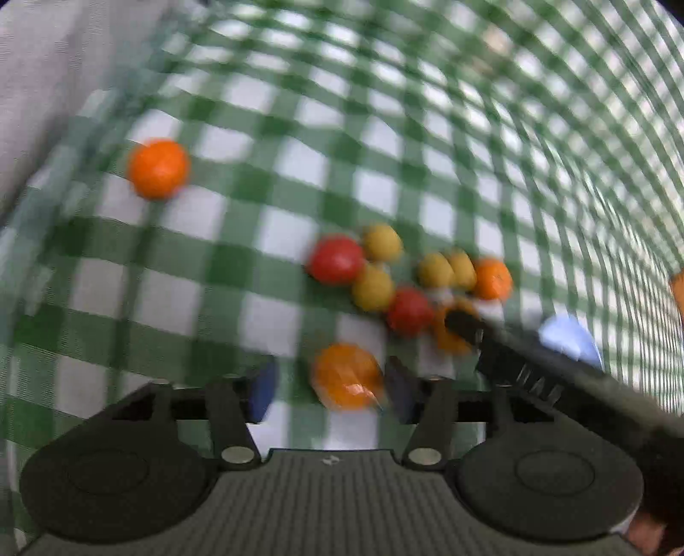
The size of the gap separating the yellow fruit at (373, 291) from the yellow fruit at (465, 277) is 6.5 cm.
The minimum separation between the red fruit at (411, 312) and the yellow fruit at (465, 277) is 4.6 cm.
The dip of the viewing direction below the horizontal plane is 61 deg.
